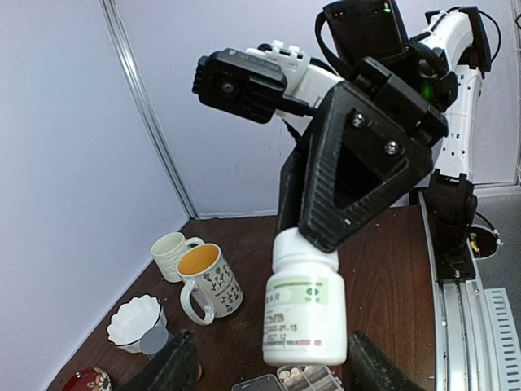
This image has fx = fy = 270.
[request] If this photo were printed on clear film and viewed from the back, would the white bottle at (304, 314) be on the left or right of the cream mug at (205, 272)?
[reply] left
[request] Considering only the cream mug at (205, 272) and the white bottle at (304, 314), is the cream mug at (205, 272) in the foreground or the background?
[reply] the background
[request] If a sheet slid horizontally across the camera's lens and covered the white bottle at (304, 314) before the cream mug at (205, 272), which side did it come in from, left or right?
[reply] right
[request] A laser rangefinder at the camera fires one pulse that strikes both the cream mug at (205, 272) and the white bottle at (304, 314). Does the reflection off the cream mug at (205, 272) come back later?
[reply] yes
